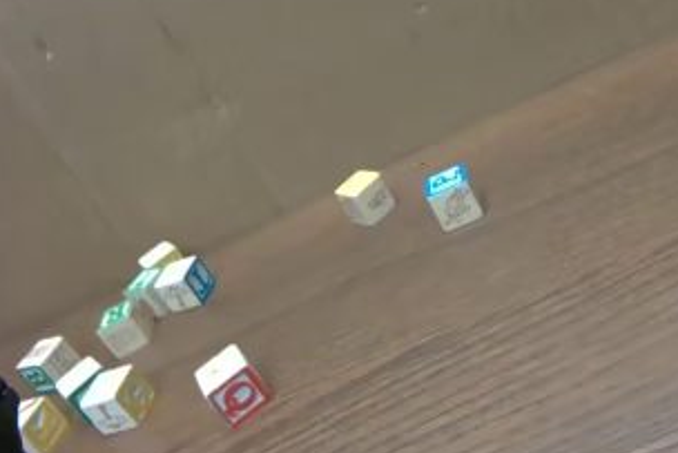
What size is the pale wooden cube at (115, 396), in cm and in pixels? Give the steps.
True size ≈ 4.0 cm
Opposite edges: (97, 378), (139, 420)
Size in the image = sqrt((139 - 97)^2 + (420 - 378)^2) = 59 px
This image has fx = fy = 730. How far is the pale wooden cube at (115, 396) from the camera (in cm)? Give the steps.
Distance from the camera = focal length * true size / size in the image = 730 * 4.0 / 59 = 49.5 cm
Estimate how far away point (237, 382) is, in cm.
42.0
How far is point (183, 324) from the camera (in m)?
0.57
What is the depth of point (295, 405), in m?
0.42
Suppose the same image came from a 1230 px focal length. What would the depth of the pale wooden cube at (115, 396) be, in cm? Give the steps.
Distance from the camera = focal length * true size / size in the image = 1230 * 4.0 / 59 = 83.4 cm
